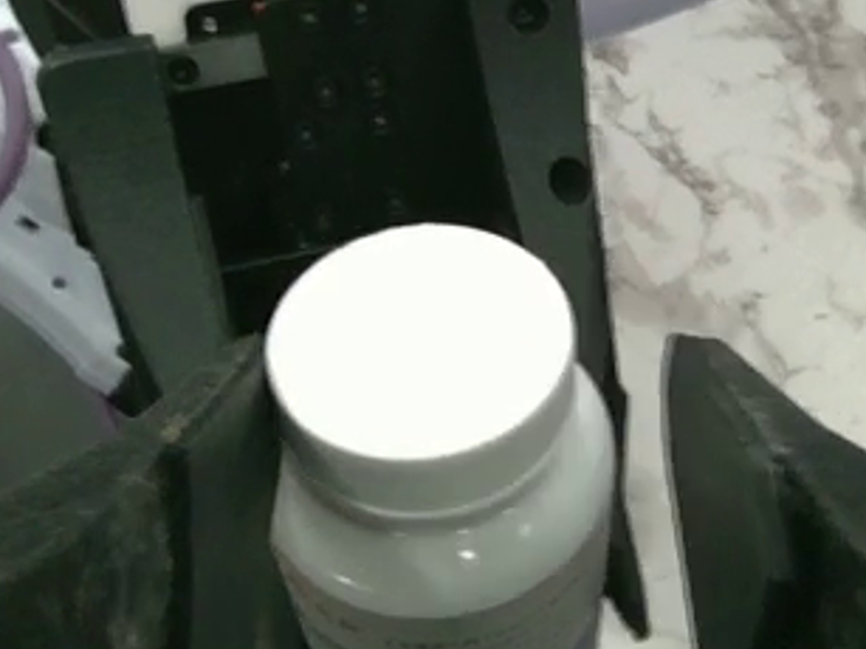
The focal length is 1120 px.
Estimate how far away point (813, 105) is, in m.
0.685
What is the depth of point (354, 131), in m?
0.225
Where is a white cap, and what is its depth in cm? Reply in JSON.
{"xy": [421, 348], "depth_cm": 13.7}
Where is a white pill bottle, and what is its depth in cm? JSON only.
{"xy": [447, 466], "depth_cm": 12.9}
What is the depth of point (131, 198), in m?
0.199
